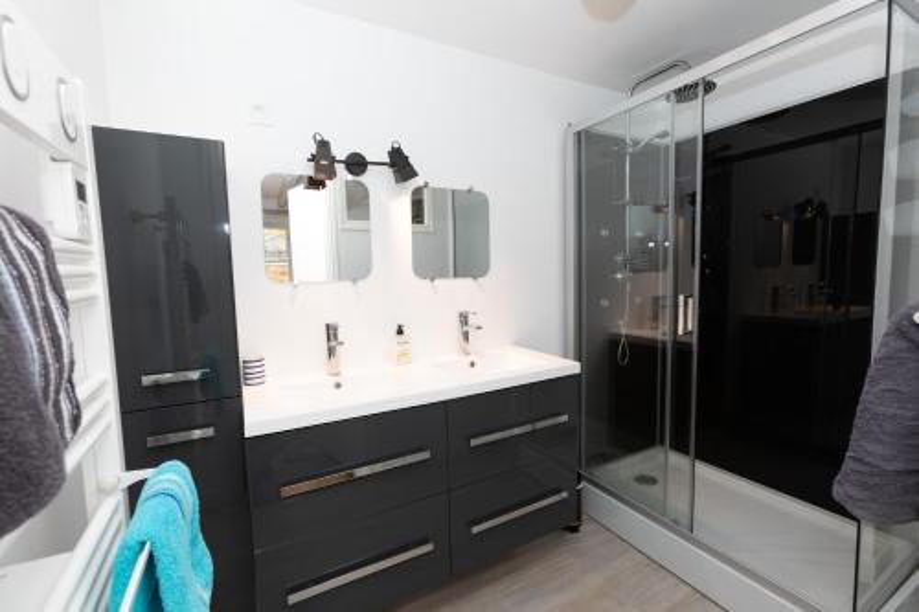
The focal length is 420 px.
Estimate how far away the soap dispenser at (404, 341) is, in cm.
195.9
